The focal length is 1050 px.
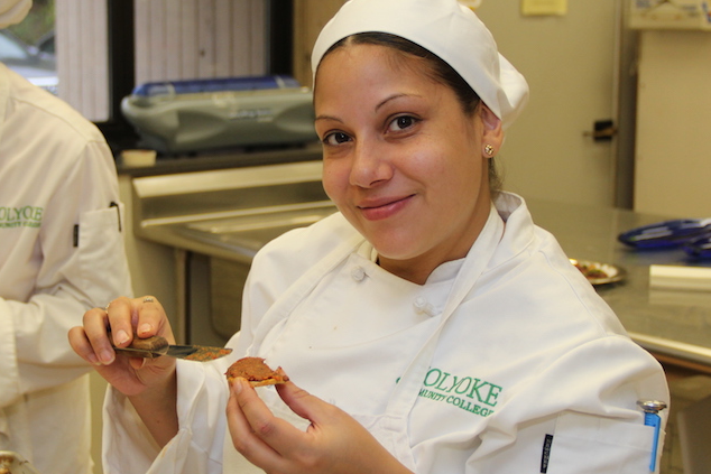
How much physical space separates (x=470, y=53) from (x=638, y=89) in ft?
12.7

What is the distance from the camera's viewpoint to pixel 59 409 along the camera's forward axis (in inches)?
84.1

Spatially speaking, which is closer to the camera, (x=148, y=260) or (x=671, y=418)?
(x=671, y=418)

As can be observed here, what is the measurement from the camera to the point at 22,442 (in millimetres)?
2066

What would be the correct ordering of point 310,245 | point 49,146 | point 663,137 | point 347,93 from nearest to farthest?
point 347,93 → point 310,245 → point 49,146 → point 663,137

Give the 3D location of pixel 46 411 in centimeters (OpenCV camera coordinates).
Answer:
(-63, 36, 211)

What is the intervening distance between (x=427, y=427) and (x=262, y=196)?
8.08ft

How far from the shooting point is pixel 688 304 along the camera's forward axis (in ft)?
8.01

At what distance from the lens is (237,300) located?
3.32m

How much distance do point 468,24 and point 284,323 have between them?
1.60 feet

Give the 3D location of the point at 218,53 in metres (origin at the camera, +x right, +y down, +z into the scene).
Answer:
(-0.53, -0.71, 4.03)

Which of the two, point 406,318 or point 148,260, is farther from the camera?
point 148,260

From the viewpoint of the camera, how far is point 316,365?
4.55ft

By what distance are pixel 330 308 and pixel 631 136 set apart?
13.3 ft

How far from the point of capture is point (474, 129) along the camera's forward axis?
1.30 metres

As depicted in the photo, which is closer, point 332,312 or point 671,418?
point 332,312

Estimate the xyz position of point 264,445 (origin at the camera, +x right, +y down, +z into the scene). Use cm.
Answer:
(-9, 21, 107)

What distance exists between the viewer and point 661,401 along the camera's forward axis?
122 centimetres

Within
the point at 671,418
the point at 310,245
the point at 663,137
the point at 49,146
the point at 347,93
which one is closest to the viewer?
the point at 347,93

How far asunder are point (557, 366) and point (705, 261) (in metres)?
1.77

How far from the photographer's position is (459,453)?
48.4 inches

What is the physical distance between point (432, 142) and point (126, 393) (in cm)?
54

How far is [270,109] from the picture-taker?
3.61 meters
